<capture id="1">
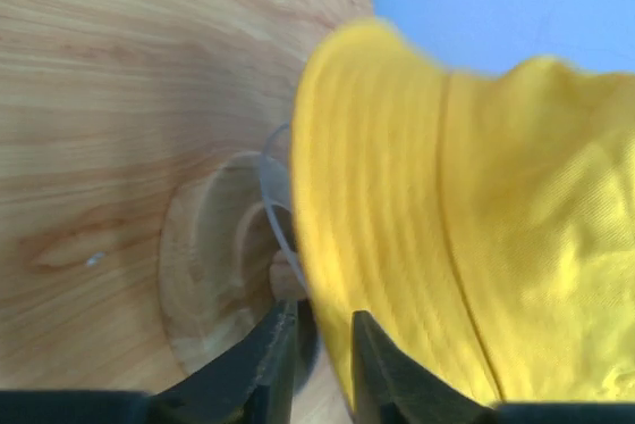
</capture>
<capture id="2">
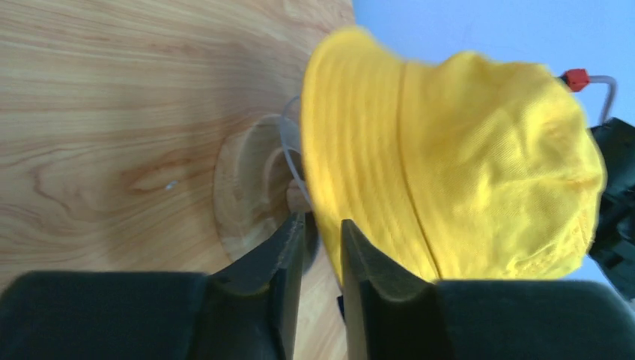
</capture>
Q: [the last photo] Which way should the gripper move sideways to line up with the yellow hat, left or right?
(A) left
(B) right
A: B
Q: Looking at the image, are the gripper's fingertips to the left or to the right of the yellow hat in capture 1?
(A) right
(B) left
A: B
